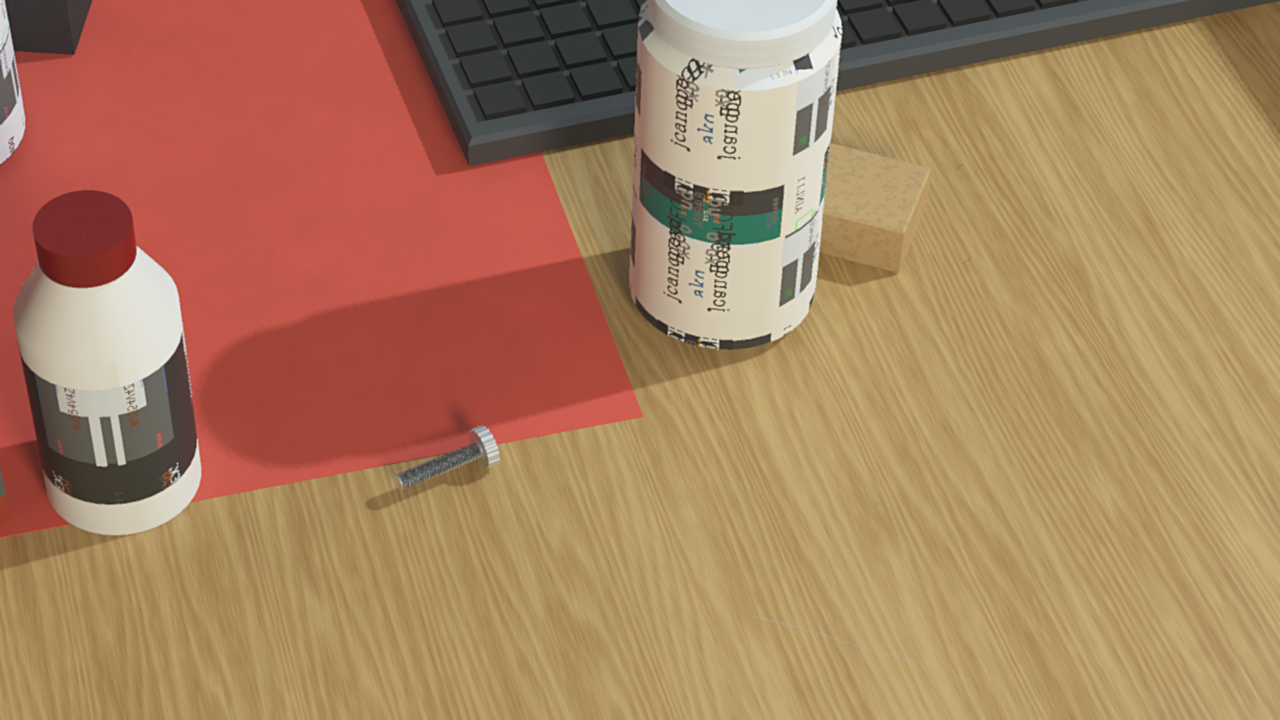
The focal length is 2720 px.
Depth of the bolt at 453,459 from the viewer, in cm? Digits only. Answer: 90.3
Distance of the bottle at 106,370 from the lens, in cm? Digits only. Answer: 83.4
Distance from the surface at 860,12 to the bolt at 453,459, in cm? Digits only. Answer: 27.5
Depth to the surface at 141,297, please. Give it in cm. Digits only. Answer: 83.4
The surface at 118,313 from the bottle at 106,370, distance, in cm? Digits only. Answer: 1.9
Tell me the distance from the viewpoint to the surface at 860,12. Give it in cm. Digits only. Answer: 106.2
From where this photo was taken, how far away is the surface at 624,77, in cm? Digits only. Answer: 103.3
